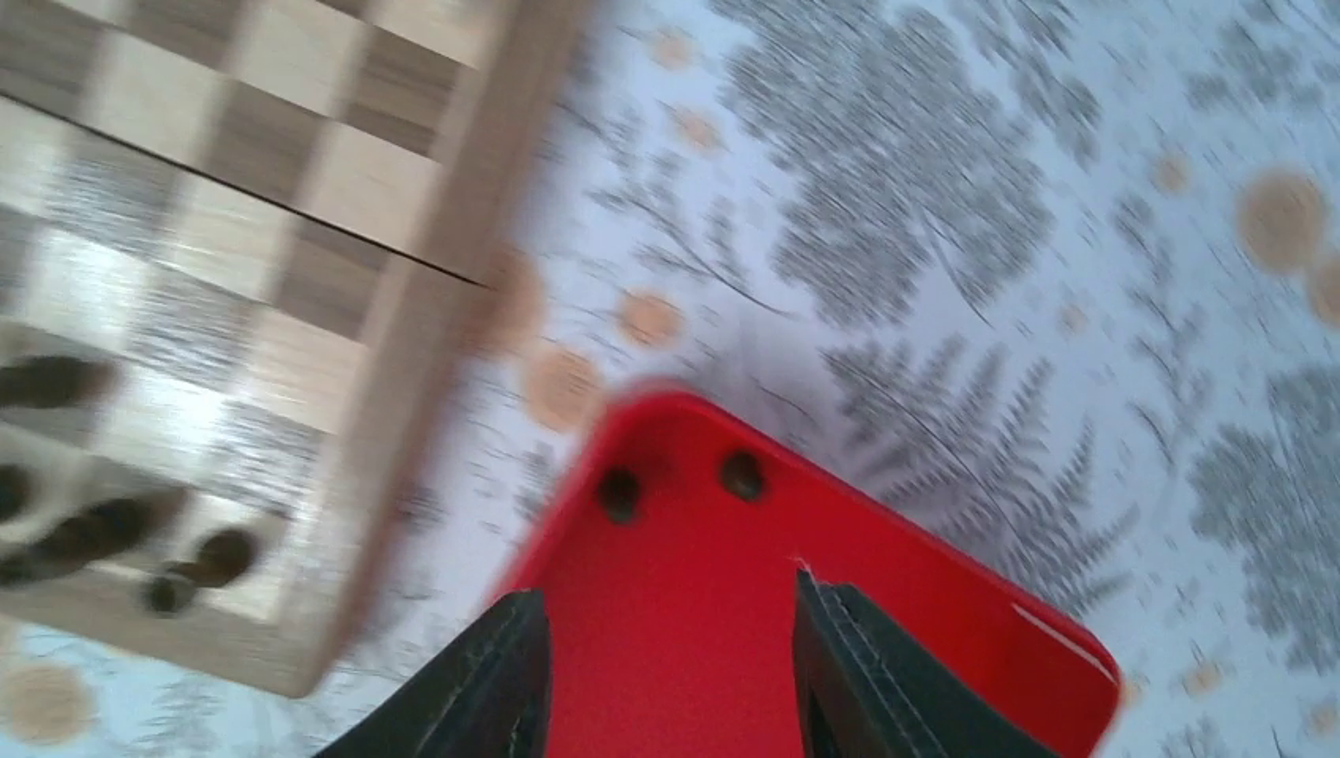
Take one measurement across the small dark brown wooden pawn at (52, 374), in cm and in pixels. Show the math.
True size ≈ 1.5 cm
Opposite edges: (52, 356), (52, 408)
Size in pixels = 408 - 356 = 52 px
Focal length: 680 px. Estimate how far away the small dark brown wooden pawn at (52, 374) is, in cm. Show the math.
Distance = focal length × true size / size in pixels = 680 × 1.5 / 52 = 19.6 cm
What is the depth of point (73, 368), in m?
0.194
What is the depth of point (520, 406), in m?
0.236
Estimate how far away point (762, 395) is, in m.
0.246
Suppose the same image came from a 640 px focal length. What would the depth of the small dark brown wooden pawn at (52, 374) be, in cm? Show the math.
Distance = focal length × true size / size in pixels = 640 × 1.5 / 52 = 18.5 cm
